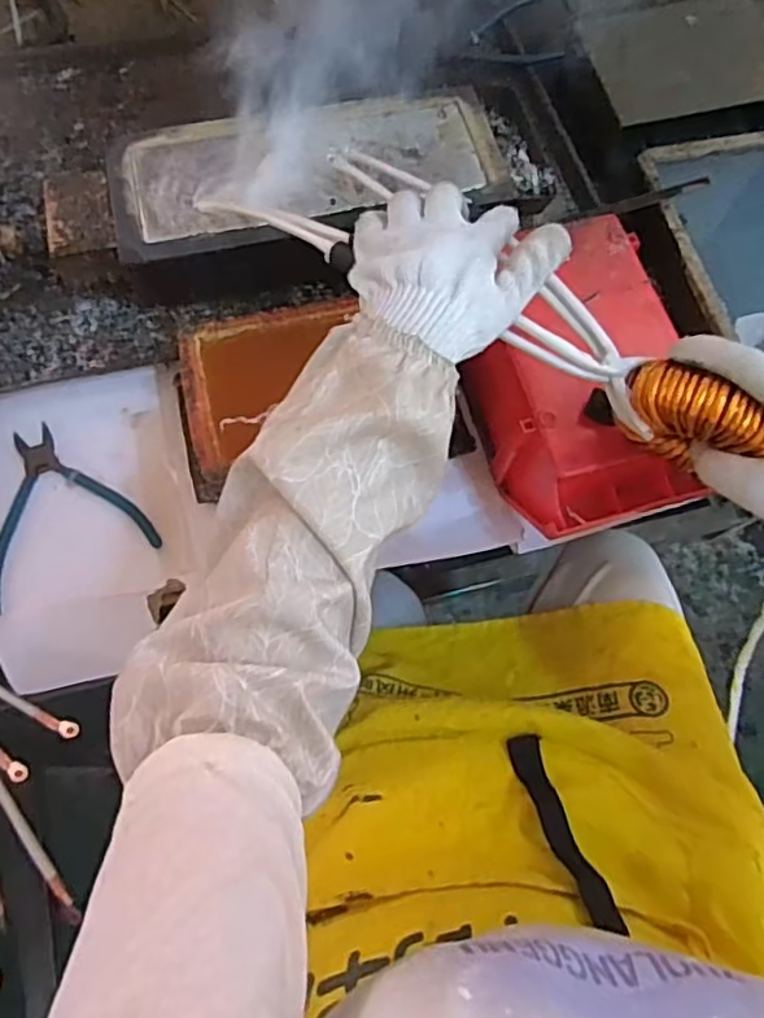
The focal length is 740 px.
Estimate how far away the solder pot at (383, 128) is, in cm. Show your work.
Opposite edges: (116, 226), (506, 161)
Physical size: about 36.2 cm
Size in the image = sqrt((506 - 116)^2 + (226 - 161)^2) = 395 px
Distance = focal length * physical size / size in the image = 740 * 36.2 / 395 = 67.8 cm
